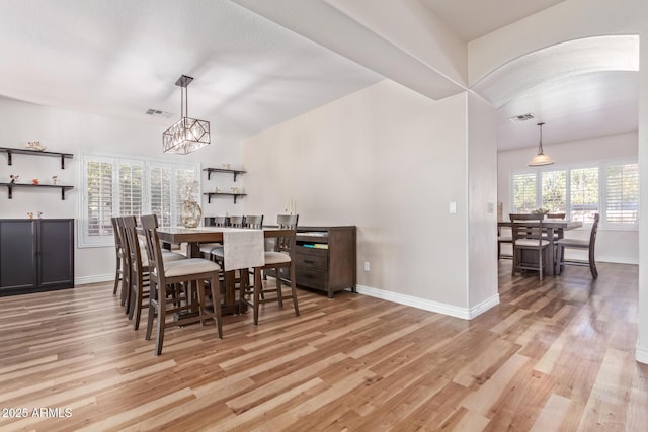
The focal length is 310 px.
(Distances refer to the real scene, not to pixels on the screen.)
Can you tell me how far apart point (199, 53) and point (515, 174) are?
25.3ft

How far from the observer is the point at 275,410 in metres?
1.62

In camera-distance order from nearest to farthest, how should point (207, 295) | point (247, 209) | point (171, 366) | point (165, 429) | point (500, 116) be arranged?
point (165, 429)
point (171, 366)
point (207, 295)
point (500, 116)
point (247, 209)

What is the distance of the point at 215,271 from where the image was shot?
259 centimetres

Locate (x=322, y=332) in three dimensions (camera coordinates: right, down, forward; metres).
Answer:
(-0.01, 1.02, 2.69)

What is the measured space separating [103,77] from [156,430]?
3.78m

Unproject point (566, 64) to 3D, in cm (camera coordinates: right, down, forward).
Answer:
(221, -138, 279)

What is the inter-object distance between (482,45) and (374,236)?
2.32 metres

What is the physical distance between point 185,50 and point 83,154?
3140mm

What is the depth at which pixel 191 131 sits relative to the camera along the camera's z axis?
357 centimetres

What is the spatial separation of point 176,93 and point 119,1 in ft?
5.77

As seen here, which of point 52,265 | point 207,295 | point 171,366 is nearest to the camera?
point 171,366

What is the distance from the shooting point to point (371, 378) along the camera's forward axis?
6.30ft

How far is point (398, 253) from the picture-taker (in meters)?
3.66

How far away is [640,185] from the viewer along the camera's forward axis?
216cm

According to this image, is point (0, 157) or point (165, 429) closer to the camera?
point (165, 429)

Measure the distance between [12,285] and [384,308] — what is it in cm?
477

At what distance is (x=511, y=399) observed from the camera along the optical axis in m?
1.71

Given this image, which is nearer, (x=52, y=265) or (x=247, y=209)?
(x=52, y=265)

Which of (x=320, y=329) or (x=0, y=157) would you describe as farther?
(x=0, y=157)

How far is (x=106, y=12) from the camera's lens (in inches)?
94.8

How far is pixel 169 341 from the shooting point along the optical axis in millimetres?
2496

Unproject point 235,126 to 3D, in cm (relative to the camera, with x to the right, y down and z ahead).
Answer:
(-163, -164, 562)
